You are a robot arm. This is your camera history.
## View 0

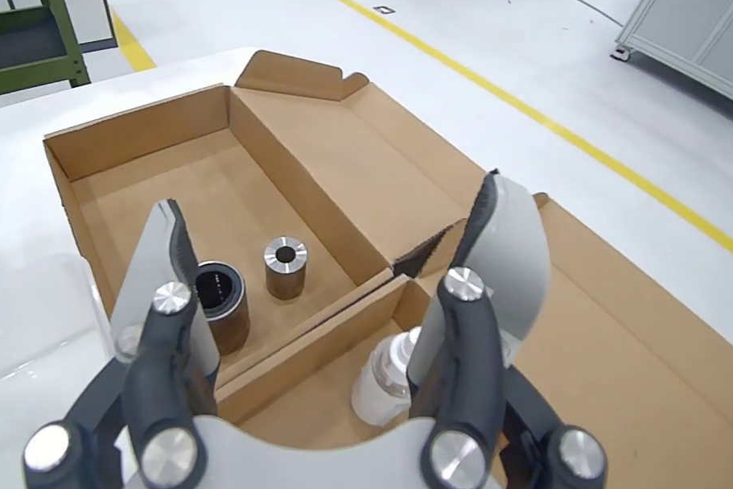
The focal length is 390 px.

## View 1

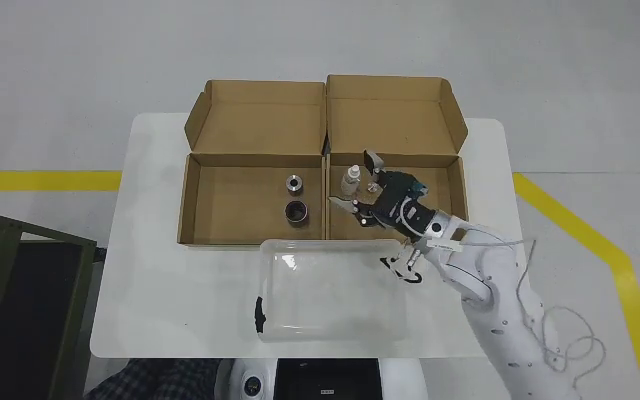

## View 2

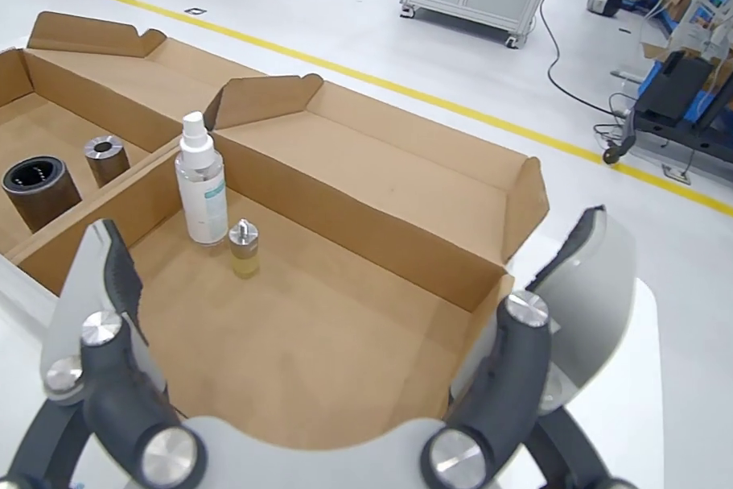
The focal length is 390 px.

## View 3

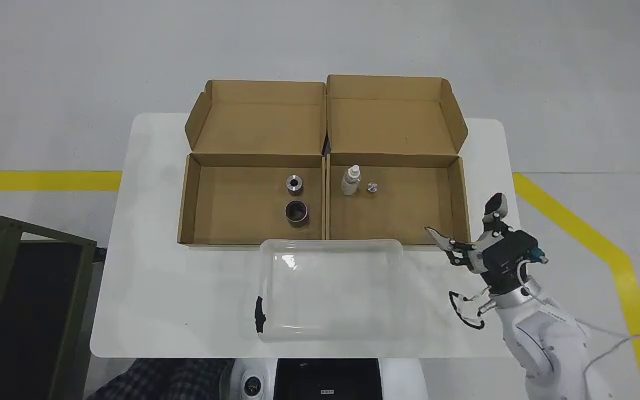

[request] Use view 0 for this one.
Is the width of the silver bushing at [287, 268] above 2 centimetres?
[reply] Yep.
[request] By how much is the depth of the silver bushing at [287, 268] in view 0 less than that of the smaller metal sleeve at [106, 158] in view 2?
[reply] 5.1 centimetres.
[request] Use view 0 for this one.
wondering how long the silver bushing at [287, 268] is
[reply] 6.1 centimetres.
